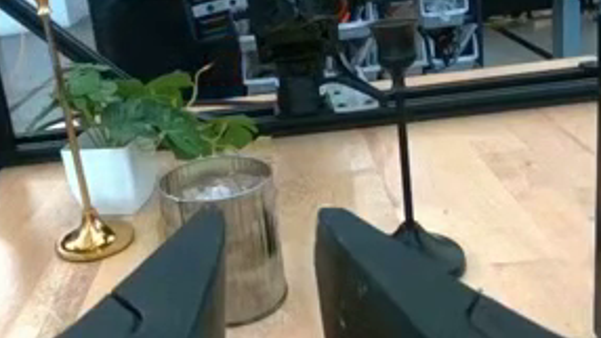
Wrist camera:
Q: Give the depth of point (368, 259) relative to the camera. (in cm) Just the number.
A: 8.7
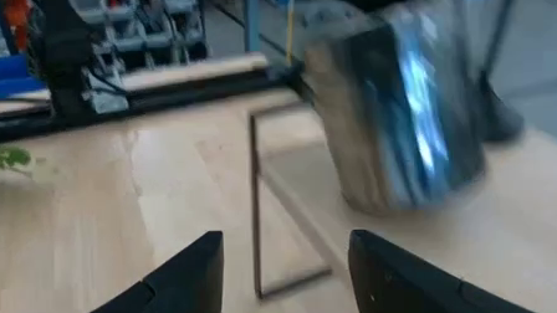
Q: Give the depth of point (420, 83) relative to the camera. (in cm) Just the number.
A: 18.0
